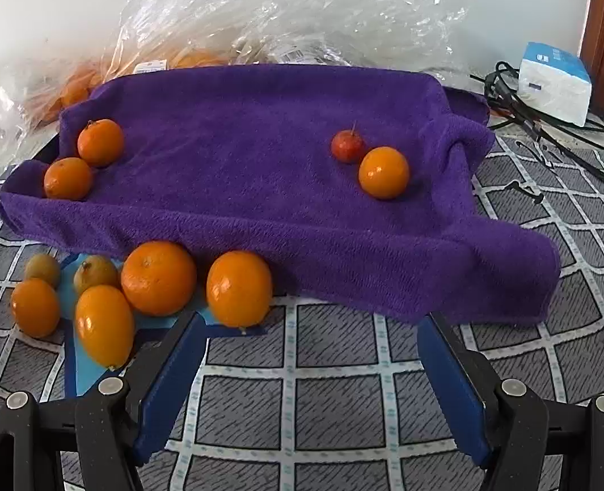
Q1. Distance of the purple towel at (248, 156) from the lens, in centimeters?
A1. 25

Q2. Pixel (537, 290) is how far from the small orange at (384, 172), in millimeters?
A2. 108

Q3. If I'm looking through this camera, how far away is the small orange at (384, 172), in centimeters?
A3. 20

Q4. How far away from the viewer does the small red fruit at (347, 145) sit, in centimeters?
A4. 23

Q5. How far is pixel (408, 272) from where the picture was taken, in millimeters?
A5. 149

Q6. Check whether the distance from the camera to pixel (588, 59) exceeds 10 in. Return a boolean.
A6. true

